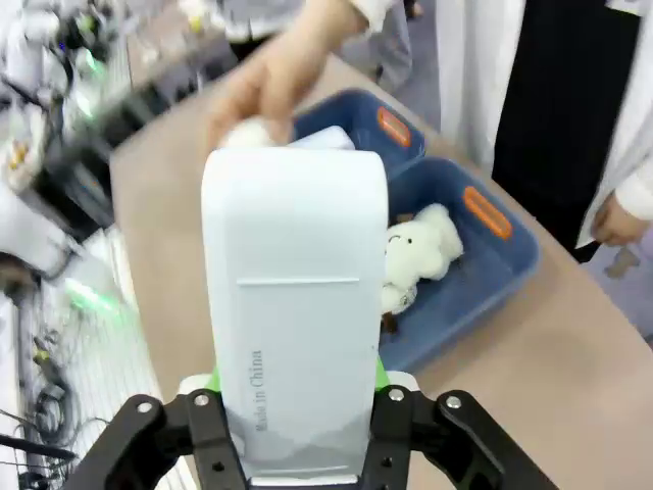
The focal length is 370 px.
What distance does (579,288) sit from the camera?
39.9 centimetres

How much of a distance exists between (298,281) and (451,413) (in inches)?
2.31

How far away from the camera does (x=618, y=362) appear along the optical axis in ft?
1.106

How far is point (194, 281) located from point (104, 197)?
1.810m

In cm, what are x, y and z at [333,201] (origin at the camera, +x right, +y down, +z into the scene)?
(0.1, -1.2, 8.8)

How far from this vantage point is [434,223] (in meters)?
0.429

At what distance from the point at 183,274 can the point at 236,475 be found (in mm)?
548

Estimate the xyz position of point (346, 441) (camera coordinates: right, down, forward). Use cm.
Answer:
(0.6, 6.0, 10.7)

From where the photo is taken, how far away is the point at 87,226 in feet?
7.073

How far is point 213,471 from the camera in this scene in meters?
0.075

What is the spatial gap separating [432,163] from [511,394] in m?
0.293

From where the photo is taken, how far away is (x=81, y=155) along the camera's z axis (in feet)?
5.658

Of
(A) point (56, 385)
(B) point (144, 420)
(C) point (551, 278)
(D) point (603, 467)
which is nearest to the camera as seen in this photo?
(B) point (144, 420)

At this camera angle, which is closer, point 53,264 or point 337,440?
point 337,440

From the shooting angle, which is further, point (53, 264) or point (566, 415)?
point (53, 264)

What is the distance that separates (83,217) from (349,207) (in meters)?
2.661

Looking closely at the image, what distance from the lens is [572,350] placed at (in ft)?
1.202

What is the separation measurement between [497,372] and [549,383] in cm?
6.7

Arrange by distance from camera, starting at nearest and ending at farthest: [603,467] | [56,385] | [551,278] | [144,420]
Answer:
[144,420] → [603,467] → [551,278] → [56,385]

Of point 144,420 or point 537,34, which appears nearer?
point 144,420

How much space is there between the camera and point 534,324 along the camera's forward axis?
39.8 cm

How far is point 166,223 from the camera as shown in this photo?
64.9 cm

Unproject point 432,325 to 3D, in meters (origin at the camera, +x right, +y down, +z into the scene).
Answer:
(0.127, 0.089, 0.433)
